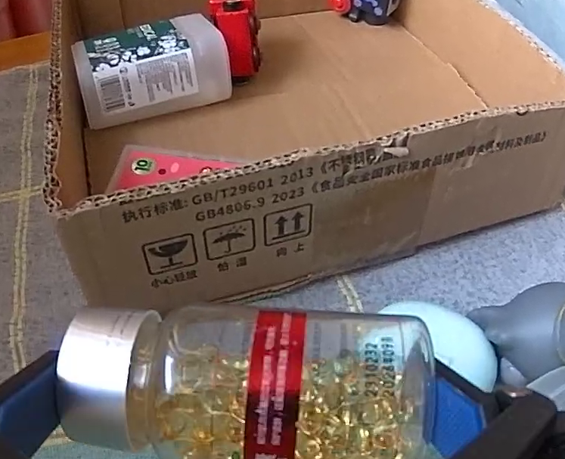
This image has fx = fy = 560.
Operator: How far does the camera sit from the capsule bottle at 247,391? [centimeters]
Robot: 11.9cm
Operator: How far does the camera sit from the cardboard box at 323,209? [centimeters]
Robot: 22.3cm
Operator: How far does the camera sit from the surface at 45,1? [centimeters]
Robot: 49.5cm
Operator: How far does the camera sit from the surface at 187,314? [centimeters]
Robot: 13.3cm
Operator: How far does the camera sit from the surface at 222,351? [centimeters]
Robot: 12.3cm
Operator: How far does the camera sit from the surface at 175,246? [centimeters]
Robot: 21.0cm
